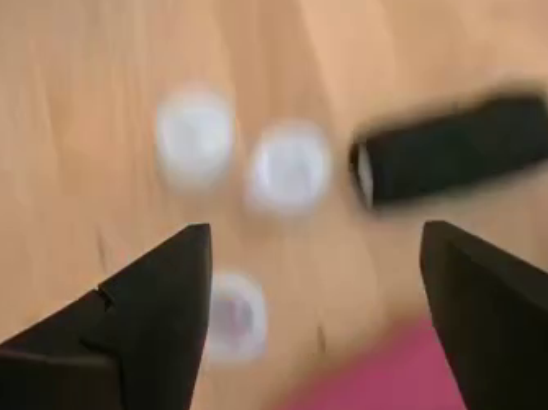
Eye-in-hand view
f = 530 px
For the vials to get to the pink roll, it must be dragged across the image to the right.
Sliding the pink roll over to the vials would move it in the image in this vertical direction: up.
